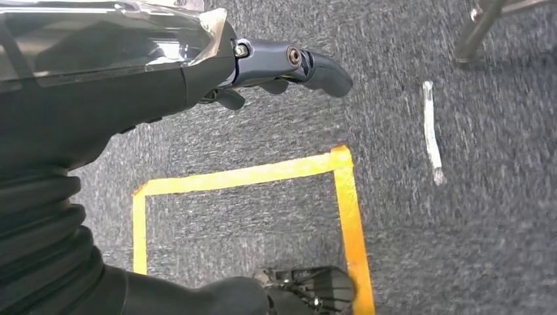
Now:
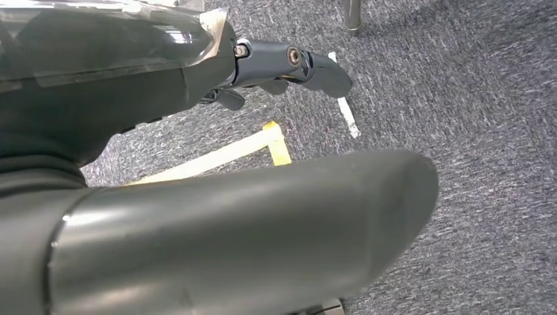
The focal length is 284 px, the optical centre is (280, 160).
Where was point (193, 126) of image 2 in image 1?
[254, 132]
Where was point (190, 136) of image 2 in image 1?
[249, 142]
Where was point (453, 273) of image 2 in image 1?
out of view
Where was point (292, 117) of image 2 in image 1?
[367, 145]
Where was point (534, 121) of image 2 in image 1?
out of view
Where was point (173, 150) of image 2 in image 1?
[227, 153]
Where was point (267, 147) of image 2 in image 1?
[331, 172]
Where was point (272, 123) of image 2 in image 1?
[343, 147]
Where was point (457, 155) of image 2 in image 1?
out of view
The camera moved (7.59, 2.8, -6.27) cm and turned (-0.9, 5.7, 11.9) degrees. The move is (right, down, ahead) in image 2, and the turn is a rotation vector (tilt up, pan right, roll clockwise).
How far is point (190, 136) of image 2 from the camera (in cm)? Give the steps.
Match in image 1: (249, 142)
Lens distortion: small
Without the rotation = (249, 142) rotated by (0.9, -5.7, -11.9) degrees = (217, 147)
Parallax in x = 217 - 190 = 27 px
Pixels from centre = 217 - 280 = -63 px
Depth = (focal length × move right - pixels from centre × move ahead) / parallax = (284 × 7.59 - (-63) × (-6.27)) / 27 = (2155.56 - 395.01) / 27 = 1760.55 / 27 = 65.2 cm
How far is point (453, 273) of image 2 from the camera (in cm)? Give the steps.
Match in image 1: out of view, so can't triangulate
Depth by eye ≈ 51.2 cm
